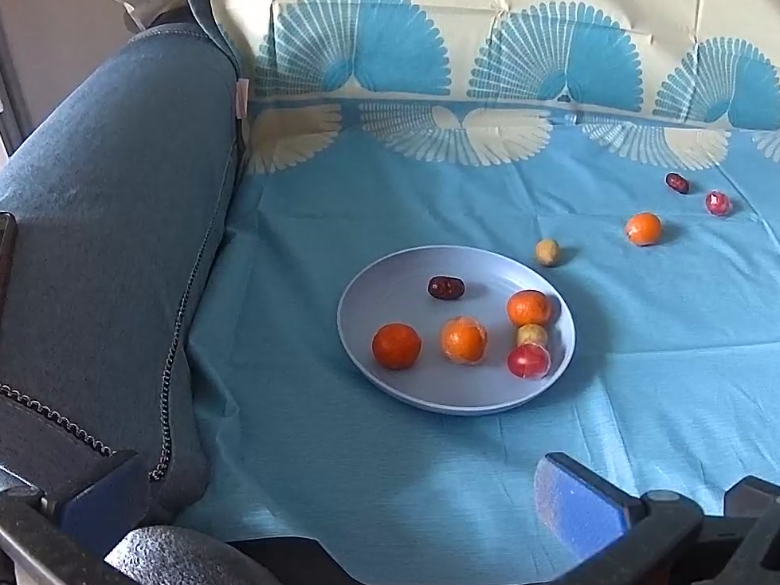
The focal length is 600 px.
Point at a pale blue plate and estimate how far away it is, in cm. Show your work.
Position in the image: (403, 388)
Edge pixels: (336, 315), (575, 345)
Span in pixels = √((575 − 336)² + (345 − 315)²) = 241 px
Real span ≈ 19.8 cm
Depth = focal length × real span / span in pixels = 600 × 19.8 / 241 = 49.3 cm
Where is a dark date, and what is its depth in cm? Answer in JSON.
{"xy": [676, 182], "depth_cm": 65.0}
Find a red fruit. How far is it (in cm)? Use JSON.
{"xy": [718, 202], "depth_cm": 60.5}
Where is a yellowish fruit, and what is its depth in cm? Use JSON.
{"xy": [548, 250], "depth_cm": 56.6}
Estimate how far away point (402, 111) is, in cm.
78.3
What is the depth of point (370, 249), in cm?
59.1
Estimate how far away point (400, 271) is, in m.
0.536
